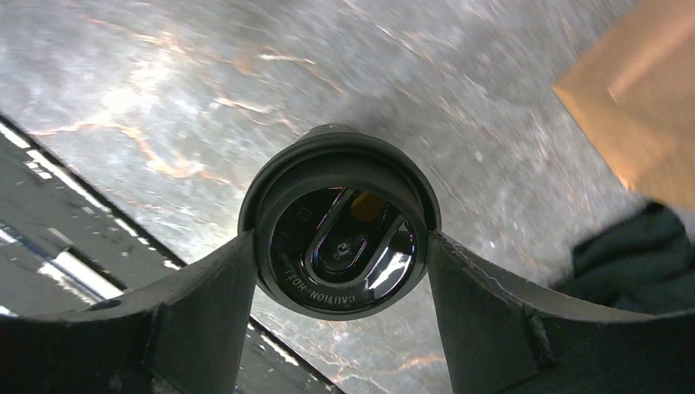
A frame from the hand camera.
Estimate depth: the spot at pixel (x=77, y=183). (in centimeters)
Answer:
The depth is 24.3 cm.
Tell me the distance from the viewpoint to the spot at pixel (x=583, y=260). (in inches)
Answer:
I'd say 12.0 in.
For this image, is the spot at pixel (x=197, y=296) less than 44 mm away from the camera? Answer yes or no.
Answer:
no
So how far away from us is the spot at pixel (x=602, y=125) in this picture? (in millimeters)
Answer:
Maybe 254 mm.
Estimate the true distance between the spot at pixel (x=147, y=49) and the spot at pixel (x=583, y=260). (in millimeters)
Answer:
It comes to 372 mm.
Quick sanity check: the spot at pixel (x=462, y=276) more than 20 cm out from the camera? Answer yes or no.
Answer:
no
